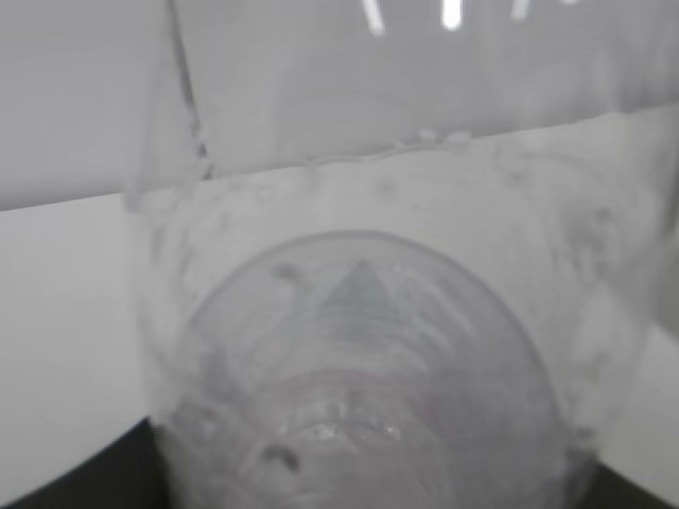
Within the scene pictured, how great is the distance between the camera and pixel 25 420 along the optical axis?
0.25 m

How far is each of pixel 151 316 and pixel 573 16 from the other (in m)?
0.37

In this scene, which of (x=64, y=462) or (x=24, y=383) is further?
(x=24, y=383)

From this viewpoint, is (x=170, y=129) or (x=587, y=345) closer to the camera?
(x=587, y=345)

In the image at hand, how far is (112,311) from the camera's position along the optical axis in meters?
0.30

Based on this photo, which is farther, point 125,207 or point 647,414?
point 125,207

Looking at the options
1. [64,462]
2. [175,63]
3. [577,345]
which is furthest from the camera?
[175,63]

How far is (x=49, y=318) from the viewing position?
0.30 m

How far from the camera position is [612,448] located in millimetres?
221

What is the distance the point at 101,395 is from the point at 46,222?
18.0cm

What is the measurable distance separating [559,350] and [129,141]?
0.32 m

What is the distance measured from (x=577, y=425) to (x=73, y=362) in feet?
0.81

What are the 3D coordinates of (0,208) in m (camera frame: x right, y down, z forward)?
(-0.264, -0.022, 0.410)

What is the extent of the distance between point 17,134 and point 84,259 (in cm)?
11.3

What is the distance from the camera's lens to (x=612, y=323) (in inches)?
10.77

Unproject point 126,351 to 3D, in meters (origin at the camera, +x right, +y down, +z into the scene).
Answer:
(-0.113, 0.061, 0.279)

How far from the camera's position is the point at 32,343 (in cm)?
28.8

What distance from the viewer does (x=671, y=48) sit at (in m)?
0.43

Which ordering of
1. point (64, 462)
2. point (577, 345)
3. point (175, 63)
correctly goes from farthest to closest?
point (175, 63)
point (577, 345)
point (64, 462)

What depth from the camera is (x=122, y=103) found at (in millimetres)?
377

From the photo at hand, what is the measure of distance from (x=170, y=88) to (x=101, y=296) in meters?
0.15

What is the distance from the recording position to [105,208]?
1.283ft

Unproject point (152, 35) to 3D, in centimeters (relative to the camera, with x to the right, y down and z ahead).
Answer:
(-12.6, -13.5, 35.3)
